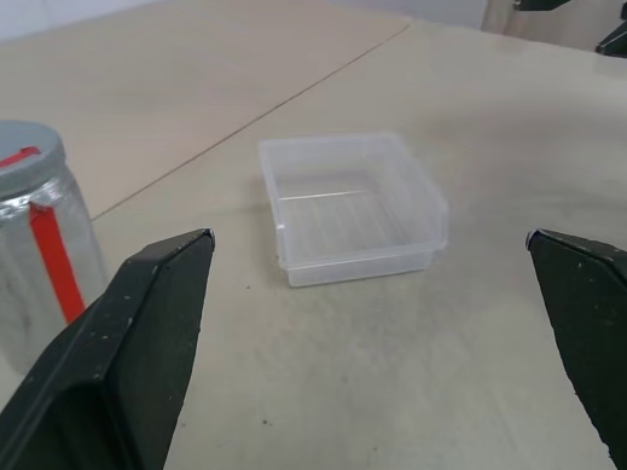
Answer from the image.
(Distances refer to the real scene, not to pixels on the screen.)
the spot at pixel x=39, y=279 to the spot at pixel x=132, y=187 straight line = 0.158 meters
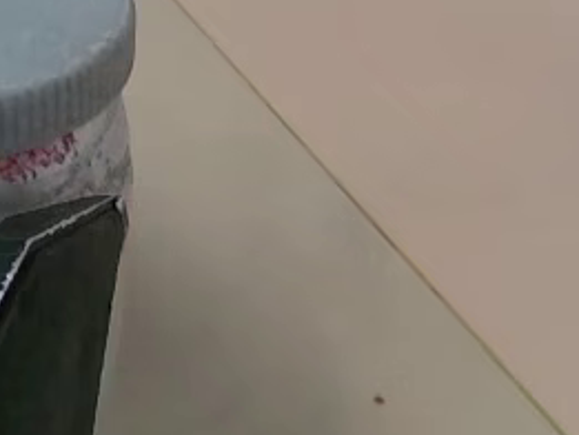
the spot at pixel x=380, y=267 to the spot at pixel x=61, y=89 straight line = 0.269 meters
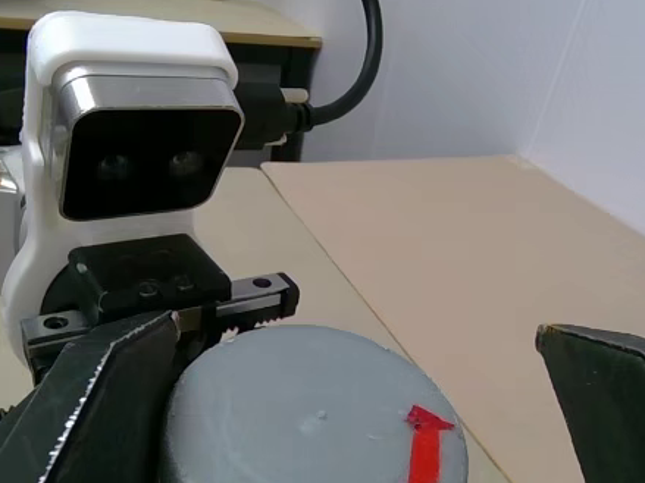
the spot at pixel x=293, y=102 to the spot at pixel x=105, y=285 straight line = 0.074 meters
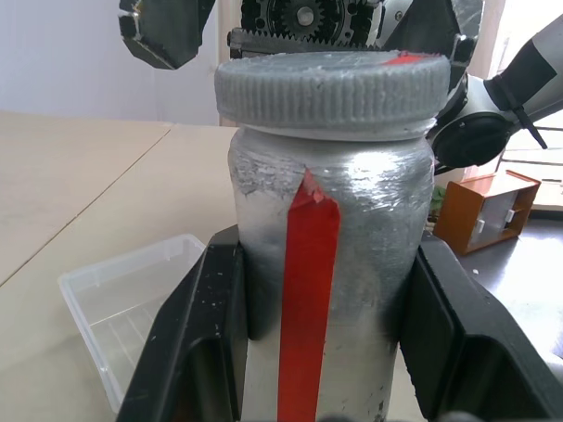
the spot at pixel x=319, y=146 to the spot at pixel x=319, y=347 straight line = 0.038 meters
